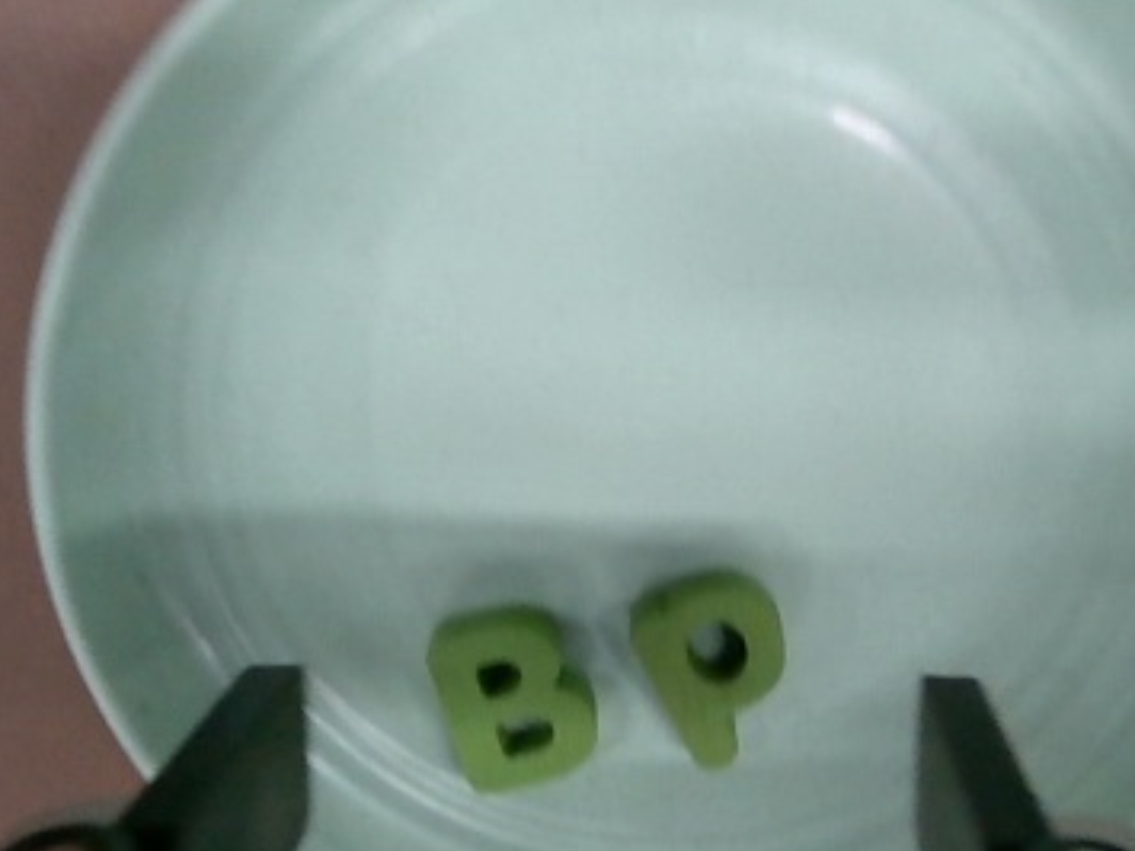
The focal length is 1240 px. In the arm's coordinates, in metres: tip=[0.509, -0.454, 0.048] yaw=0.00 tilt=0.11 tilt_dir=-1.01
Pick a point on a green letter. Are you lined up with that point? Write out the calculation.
Green letter: at (522, 708)
Going straight down, the gripper lands at: (614, 593)
Error right in the picture ≈ -0.016 m
Error up in the picture ≈ -0.017 m
Picture right, in the arm's axes = (cos(yaw), sin(yaw)) = (cos(0.00), sin(0.00)) = (1.000, 0.000)
Picture up, in the arm's axes = (-sin(yaw), cos(yaw)) = (0.000, 1.000)
Move = error right * picture right + error up * picture up = -0.016 * (1.000, 0.000) + (-0.017) * (0.000, 1.000) = (-0.016, -0.017) m
Target = tip + move = (0.509, -0.454) + (-0.016, -0.017) = (0.493, -0.471) m
Distance to move = sqrt((-0.016)^2 + (-0.017)^2) = 0.023 m
Lined up (within 0.02 m)? 0.023 >= 0.02, so no
